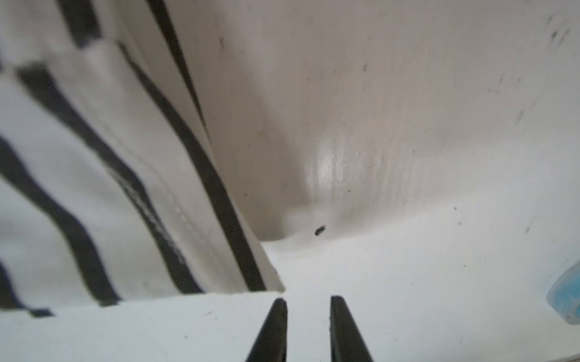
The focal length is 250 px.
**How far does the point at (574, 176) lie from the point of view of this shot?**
12 cm

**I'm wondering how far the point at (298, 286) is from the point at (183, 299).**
6 cm

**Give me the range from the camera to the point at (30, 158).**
7 cm

